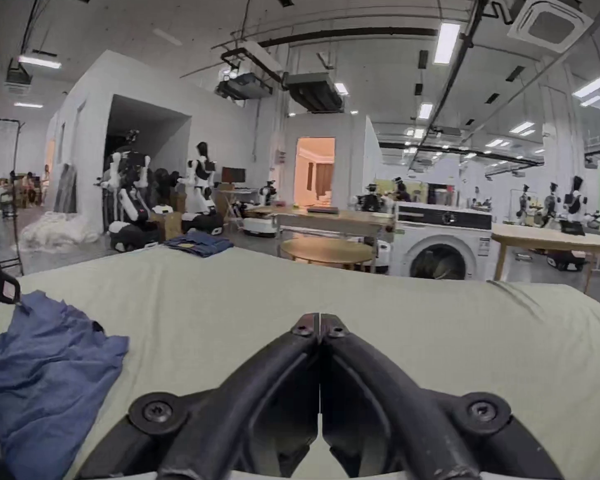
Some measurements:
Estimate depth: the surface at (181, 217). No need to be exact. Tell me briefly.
From the viewpoint of this photo, the surface at (181, 217) is 3.1 metres away.
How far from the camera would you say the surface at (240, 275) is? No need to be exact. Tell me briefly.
The estimated depth of the surface at (240, 275) from the camera is 0.8 metres.
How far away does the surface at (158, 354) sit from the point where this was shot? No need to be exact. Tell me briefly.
Measured from the camera, the surface at (158, 354) is 0.4 metres away.
